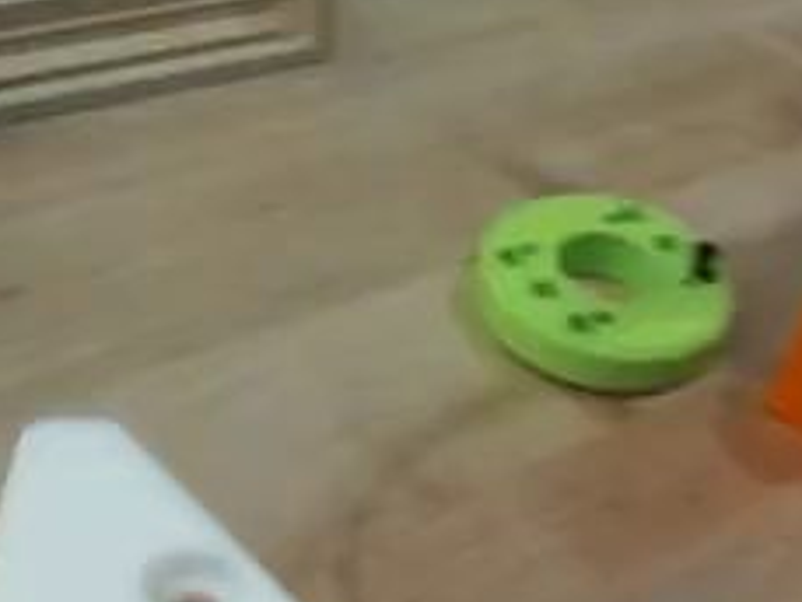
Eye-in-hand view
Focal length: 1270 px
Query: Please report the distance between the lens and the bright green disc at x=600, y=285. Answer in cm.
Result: Roughly 45.9 cm from the viewpoint.
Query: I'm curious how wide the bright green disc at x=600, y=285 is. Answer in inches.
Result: Approximately 3.5 in.
